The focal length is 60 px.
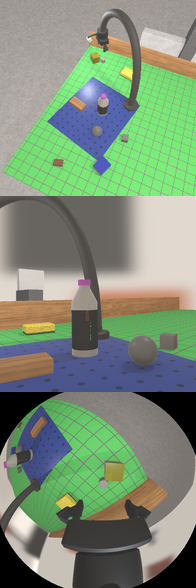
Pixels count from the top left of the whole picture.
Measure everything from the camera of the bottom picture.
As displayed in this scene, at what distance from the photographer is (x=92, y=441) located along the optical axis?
17.3 centimetres

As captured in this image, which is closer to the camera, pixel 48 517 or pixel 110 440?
pixel 110 440

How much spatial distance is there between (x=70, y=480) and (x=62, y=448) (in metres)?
0.14

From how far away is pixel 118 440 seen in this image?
6.43 inches

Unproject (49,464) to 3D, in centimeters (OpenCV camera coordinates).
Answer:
(-21.6, -11.3, 21.5)

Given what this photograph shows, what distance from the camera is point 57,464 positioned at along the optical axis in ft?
0.72

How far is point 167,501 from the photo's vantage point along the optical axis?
131.5 centimetres

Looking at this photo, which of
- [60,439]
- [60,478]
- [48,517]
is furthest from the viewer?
[48,517]

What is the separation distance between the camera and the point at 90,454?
198 mm

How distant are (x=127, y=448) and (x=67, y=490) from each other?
1.018 ft

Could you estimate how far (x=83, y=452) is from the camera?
194 millimetres

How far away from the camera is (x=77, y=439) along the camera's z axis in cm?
16.7

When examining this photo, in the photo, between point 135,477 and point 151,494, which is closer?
point 151,494

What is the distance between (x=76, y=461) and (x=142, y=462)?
3.710 ft

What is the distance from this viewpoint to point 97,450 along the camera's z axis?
0.19 m

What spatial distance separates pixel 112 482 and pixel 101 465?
77 mm

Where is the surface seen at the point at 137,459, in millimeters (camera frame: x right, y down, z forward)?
(148, -115, 192)
